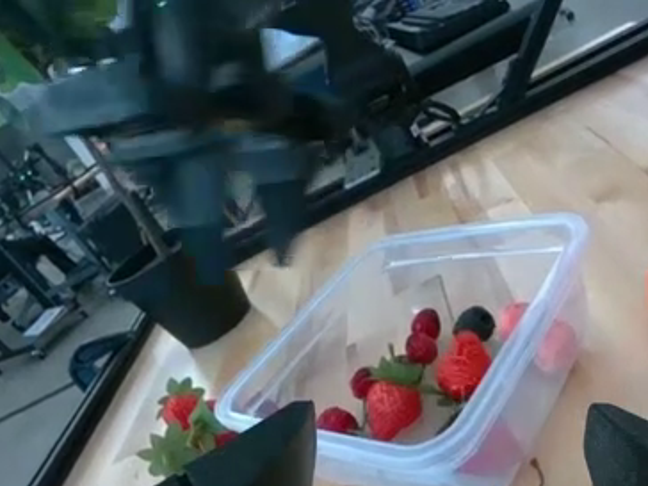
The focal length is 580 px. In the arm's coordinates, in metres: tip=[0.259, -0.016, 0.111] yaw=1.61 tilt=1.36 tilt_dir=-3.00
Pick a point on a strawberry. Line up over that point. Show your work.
Strawberry: pixel (463, 364)
Spot straight below the gripper: below the picture
Error right in the picture ≈ -0.028 m
Error up in the picture ≈ 0.164 m
Picture right, in the arm's axes = (cos(yaw), sin(yaw)) = (cos(1.61), sin(1.61)) = (-0.039, 0.999)
Picture up, in the arm's axes = (-sin(yaw), cos(yaw)) = (-0.999, -0.039)
Move = error right × picture right + error up × picture up = -0.028 × (-0.039, 0.999) + 0.164 × (-0.999, -0.039) = (-0.163, -0.034) m
Target = tip + move = (0.259, -0.016) + (-0.163, -0.034) = (0.096, -0.050) m
Length of the move = √((-0.163)² + (-0.034)²) = 0.167 m
Lined up to begin with (within 0.02 m)? 0.167 ≥ 0.02, so no
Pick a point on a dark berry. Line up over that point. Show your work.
Dark berry: pixel (476, 319)
Spot straight below the gripper: below the picture
Error right in the picture ≈ -0.018 m
Error up in the picture ≈ 0.210 m
Picture right, in the arm's axes = (cos(yaw), sin(yaw)) = (cos(1.61), sin(1.61)) = (-0.039, 0.999)
Picture up, in the arm's axes = (-sin(yaw), cos(yaw)) = (-0.999, -0.039)
Move = error right × picture right + error up × picture up = -0.018 × (-0.039, 0.999) + 0.210 × (-0.999, -0.039) = (-0.209, -0.026) m
Target = tip + move = (0.259, -0.016) + (-0.209, -0.026) = (0.050, -0.042) m
Length of the move = √((-0.209)² + (-0.026)²) = 0.211 m
Lined up to begin with (within 0.02 m)? 0.211 ≥ 0.02, so no
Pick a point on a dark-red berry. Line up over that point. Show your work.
Dark-red berry: pixel (424, 323)
Spot straight below the gripper: below the picture
Error right in the picture ≈ -0.050 m
Error up in the picture ≈ 0.225 m
Picture right, in the arm's axes = (cos(yaw), sin(yaw)) = (cos(1.61), sin(1.61)) = (-0.039, 0.999)
Picture up, in the arm's axes = (-sin(yaw), cos(yaw)) = (-0.999, -0.039)
Move = error right × picture right + error up × picture up = -0.050 × (-0.039, 0.999) + 0.225 × (-0.999, -0.039) = (-0.223, -0.059) m
Target = tip + move = (0.259, -0.016) + (-0.223, -0.059) = (0.036, -0.075) m
Length of the move = √((-0.223)² + (-0.059)²) = 0.231 m
Lined up to begin with (within 0.02 m)? 0.231 ≥ 0.02, so no
